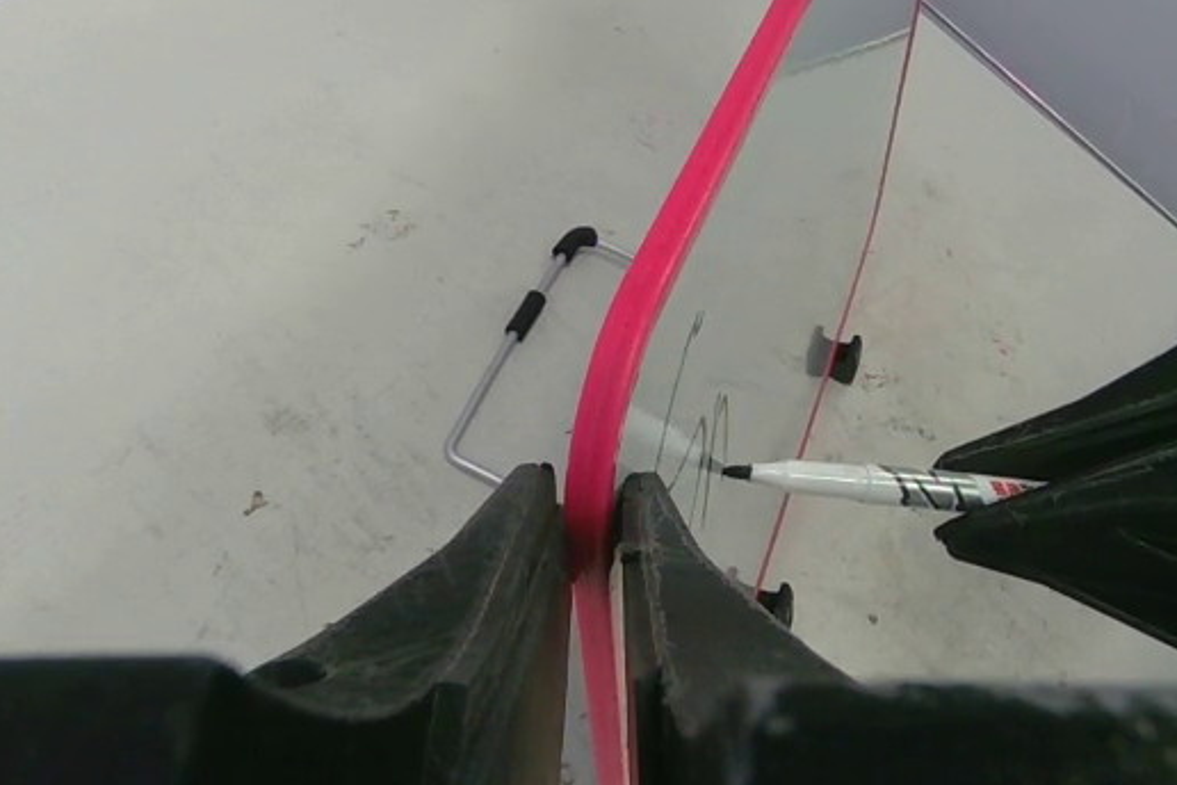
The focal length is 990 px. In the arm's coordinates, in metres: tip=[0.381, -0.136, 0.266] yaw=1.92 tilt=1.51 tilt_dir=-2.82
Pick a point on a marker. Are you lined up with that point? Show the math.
Marker: pixel (954, 491)
Going straight down, the gripper lands at: (590, 489)
Gap right in the picture: about 0.108 m
Gap up in the picture: about 0.044 m
Picture right, in the arm's axes = (cos(yaw), sin(yaw)) = (cos(1.92), sin(1.92)) = (-0.342, 0.940)
Picture up, in the arm's axes = (-sin(yaw), cos(yaw)) = (-0.940, -0.342)
Move = gap right * picture right + gap up * picture up = 0.108 * (-0.342, 0.940) + 0.044 * (-0.940, -0.342) = (-0.078, 0.086) m
New position = tip + move = (0.381, -0.136) + (-0.078, 0.086) = (0.303, -0.050) m
Length of the move = sqrt((-0.078)^2 + 0.086^2) = 0.116 m
Lined up (within 0.02 m)? 0.116 >= 0.02, so no
